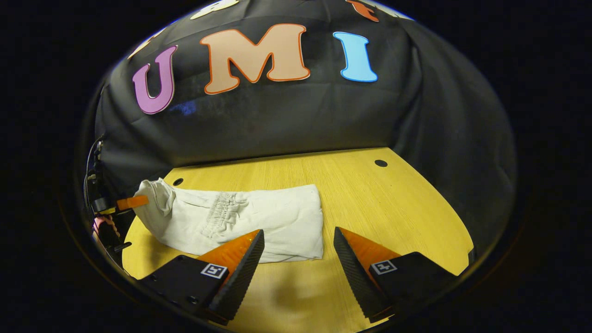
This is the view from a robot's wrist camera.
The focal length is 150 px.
Tell me by how much point (x=196, y=82) is farther from the camera than point (x=255, y=280). [cm] Tell me briefly.
Answer:
Roughly 11.7 cm farther from the camera.
Tell me by how much point (x=260, y=156) is farther from the camera than point (x=203, y=93). [cm] Tell me briefly.
Answer:
Roughly 24.8 cm farther from the camera.
Tell me by how much point (x=318, y=156) is farther from the camera than point (x=292, y=240). [cm] Tell me briefly.
Answer:
Roughly 34.1 cm farther from the camera.
Point (x=289, y=90) — depth in cm? Tell me briefly.
Answer:
Around 42.4 cm.
